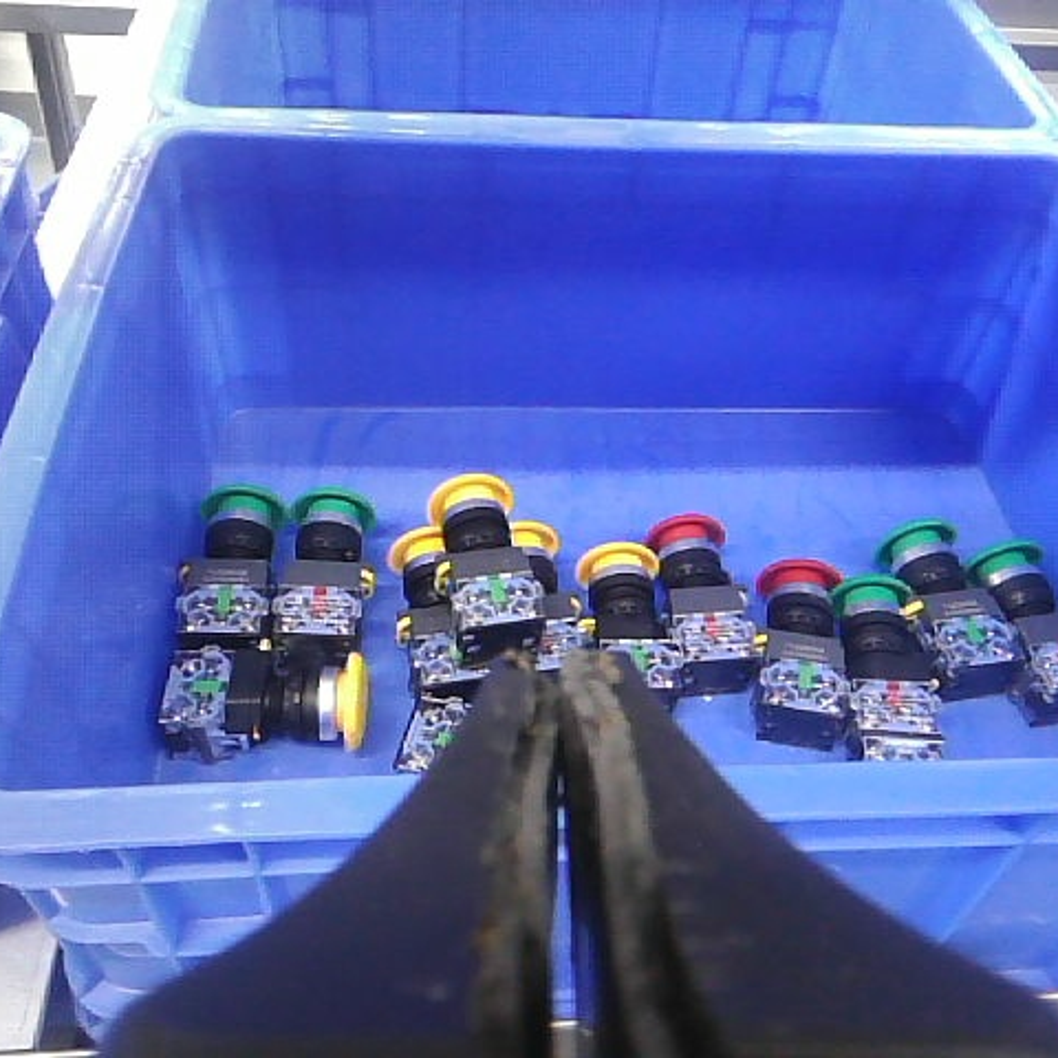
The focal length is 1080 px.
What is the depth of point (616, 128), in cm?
47.9
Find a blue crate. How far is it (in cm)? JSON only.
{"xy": [668, 60], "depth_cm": 77.5}
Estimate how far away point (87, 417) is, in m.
0.35
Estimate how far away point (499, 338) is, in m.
0.54
